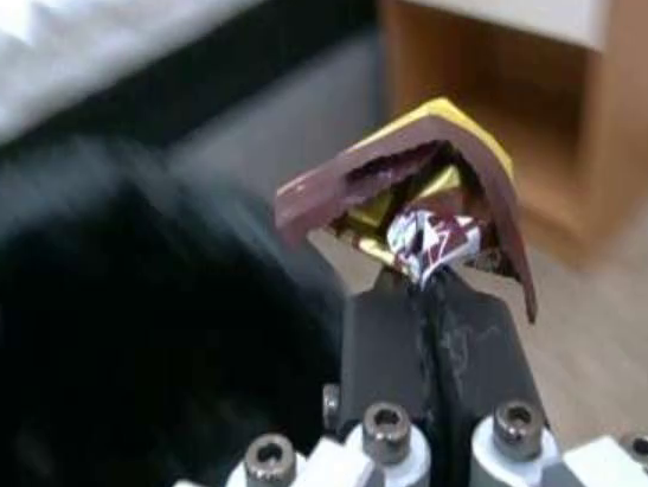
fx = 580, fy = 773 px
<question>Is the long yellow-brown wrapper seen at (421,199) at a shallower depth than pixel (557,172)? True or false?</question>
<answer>true</answer>
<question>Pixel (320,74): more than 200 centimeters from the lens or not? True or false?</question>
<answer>false</answer>
